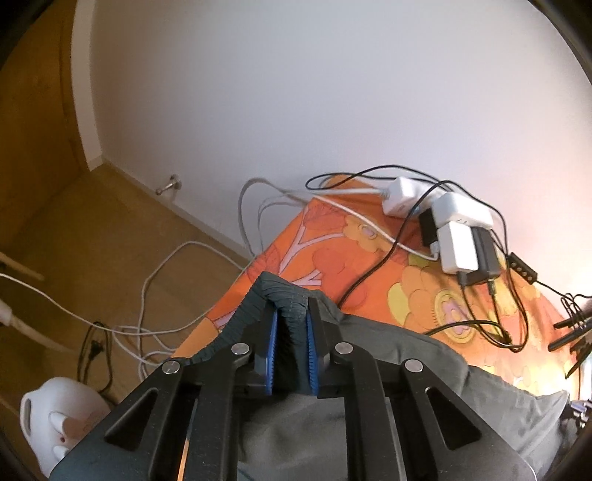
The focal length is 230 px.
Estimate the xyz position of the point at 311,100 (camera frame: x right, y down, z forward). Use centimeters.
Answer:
(2.9, -21.0, 28.1)

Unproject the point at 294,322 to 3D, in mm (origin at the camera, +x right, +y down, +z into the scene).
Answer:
(1, 38, 106)

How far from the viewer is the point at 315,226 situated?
9.41 inches

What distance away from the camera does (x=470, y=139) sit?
199 mm

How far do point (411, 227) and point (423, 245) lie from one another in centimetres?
2.9

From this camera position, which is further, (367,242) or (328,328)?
(367,242)

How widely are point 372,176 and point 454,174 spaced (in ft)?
0.394

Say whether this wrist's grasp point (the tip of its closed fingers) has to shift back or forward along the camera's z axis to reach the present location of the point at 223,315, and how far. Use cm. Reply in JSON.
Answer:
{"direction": "forward", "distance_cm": 2.9}

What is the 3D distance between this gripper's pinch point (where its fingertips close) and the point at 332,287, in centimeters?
6.7

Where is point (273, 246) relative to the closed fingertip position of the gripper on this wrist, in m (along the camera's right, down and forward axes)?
(-0.017, -0.033, 0.083)

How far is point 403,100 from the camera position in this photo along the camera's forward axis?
0.718 feet

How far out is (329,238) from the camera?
229mm

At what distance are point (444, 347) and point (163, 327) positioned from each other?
0.526 metres

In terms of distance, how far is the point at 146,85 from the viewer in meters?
0.398

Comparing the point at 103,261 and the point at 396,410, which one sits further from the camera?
the point at 103,261

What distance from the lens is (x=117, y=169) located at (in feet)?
2.520

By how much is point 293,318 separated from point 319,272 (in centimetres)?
9.4

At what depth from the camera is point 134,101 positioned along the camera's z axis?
0.456 m

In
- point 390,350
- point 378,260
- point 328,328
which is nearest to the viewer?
point 328,328

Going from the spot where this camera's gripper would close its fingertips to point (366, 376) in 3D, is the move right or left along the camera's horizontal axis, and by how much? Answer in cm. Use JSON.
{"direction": "right", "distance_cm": 2.4}

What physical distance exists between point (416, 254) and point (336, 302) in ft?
0.383

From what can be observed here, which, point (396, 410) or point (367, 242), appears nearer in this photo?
point (396, 410)

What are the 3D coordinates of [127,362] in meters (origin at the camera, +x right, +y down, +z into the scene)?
(-0.367, 0.262, 0.358)

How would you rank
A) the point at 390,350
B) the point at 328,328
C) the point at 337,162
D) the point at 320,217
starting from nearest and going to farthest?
the point at 328,328, the point at 390,350, the point at 320,217, the point at 337,162

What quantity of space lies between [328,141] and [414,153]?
12.7cm

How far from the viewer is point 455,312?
0.589ft

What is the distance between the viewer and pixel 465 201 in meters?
0.201
